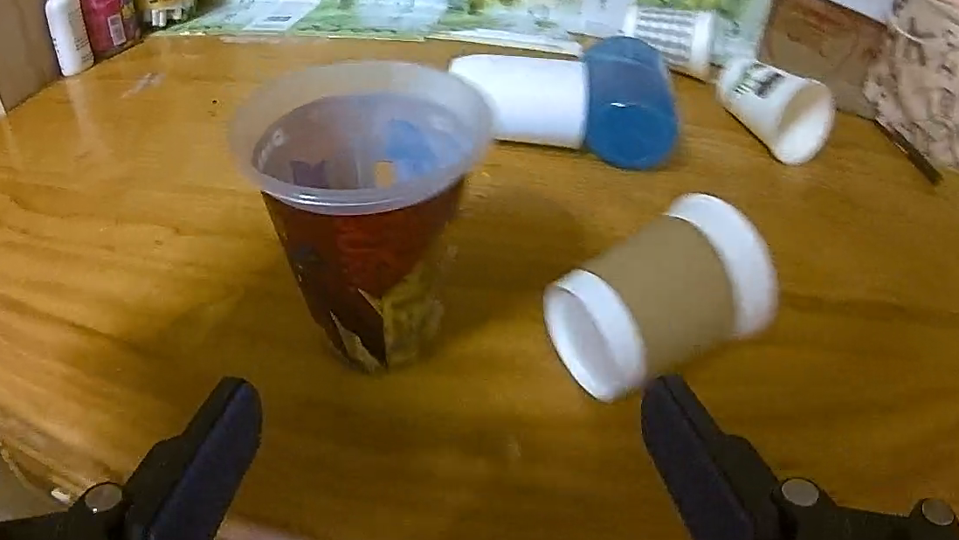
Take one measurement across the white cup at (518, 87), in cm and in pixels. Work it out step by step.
Real size ≈ 5.7 cm
Edges: (515, 142), (520, 56)
Apparent size = √((520 - 515)² + (142 - 56)²) = 86 px
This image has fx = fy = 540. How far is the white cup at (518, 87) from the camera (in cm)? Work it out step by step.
Distance = focal length × real size / apparent size = 540 × 5.7 / 86 = 35.8 cm
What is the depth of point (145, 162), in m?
0.339
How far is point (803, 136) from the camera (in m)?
0.361
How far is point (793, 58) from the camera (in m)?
0.506
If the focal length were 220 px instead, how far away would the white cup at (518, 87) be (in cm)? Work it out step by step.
Distance = focal length × real size / apparent size = 220 × 5.7 / 86 = 14.6 cm
